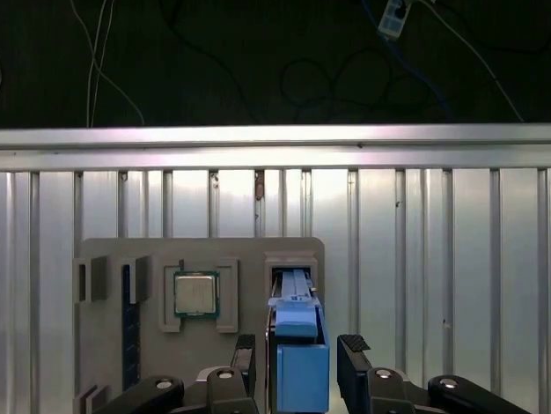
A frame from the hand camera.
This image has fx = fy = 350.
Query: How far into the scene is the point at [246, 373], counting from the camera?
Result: Approximately 11.5 cm.
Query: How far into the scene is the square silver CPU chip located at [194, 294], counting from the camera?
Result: Approximately 27.8 cm.
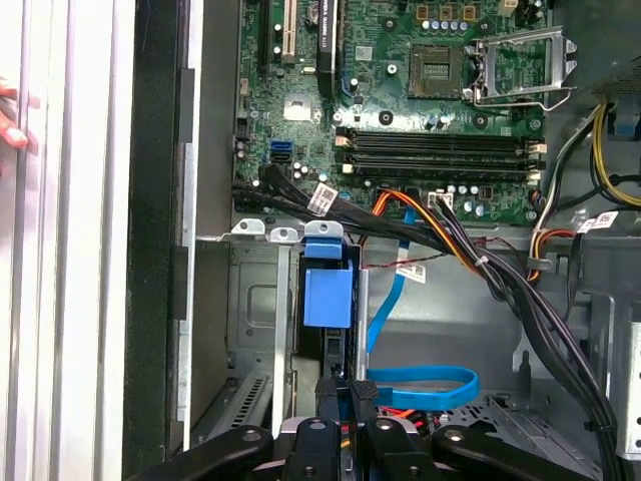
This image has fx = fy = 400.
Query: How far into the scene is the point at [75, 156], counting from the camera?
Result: Approximately 35.0 cm.
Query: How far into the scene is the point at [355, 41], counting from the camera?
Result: Approximately 32.0 cm.
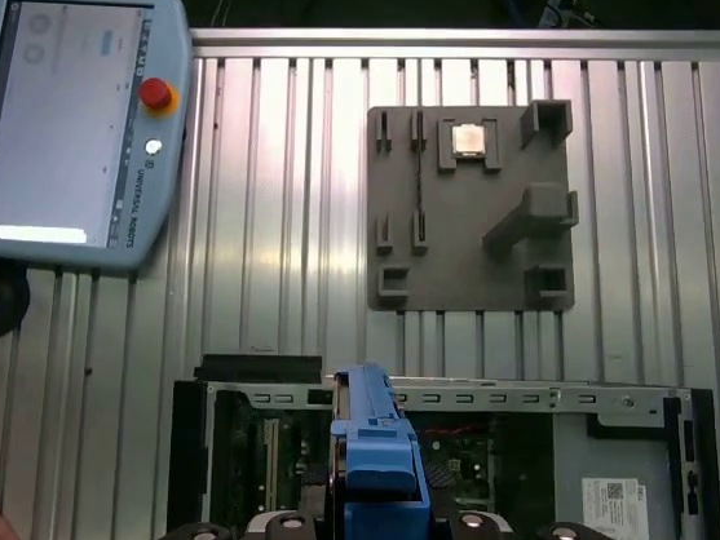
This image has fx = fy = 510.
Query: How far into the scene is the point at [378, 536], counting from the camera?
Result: Approximately 12.5 cm.
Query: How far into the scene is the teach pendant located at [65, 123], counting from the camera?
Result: Approximately 52.1 cm.
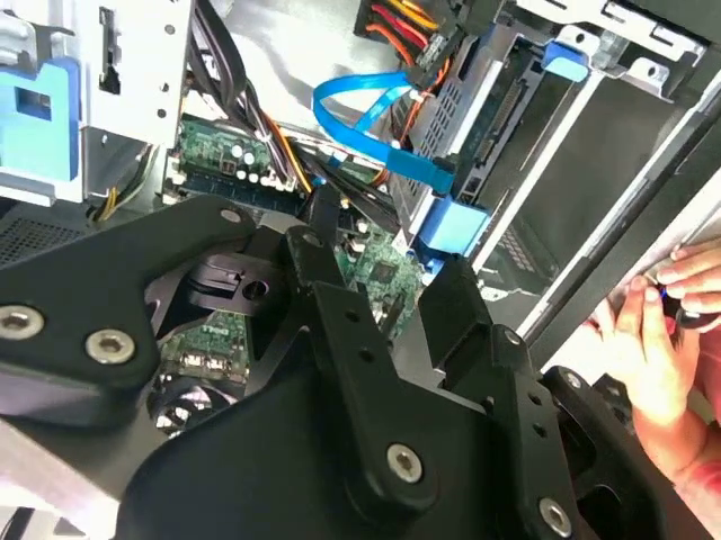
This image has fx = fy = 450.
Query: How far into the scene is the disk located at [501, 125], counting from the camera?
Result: Approximately 19.3 cm.
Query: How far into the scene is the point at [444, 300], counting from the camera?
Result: Approximately 14.8 cm.
